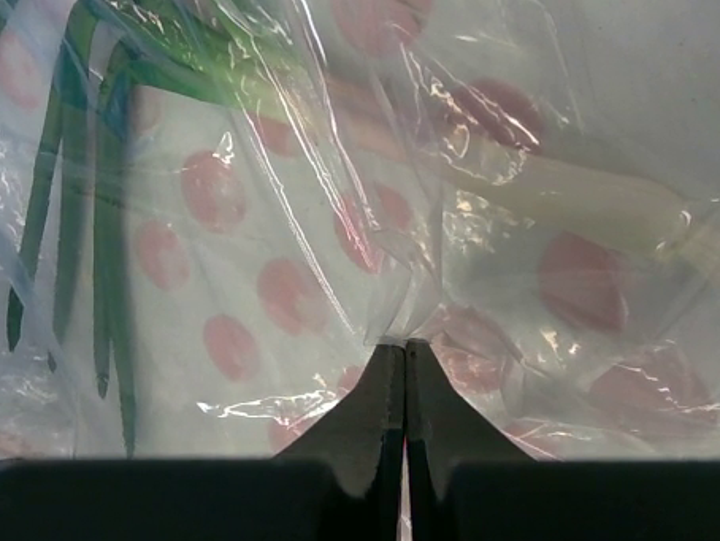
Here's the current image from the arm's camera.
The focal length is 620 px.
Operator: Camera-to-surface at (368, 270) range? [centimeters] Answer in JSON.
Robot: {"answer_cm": 16.7}
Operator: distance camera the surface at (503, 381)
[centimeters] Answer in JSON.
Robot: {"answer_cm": 15.2}
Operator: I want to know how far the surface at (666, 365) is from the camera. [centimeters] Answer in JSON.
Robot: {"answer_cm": 13.3}
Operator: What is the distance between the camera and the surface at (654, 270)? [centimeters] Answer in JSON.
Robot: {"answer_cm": 12.8}
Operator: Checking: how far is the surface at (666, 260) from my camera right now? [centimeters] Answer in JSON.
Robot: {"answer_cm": 12.6}
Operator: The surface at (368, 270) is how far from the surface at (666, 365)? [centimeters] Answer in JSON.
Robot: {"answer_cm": 7.9}
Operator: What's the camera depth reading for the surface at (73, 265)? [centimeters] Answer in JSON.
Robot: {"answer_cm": 23.4}
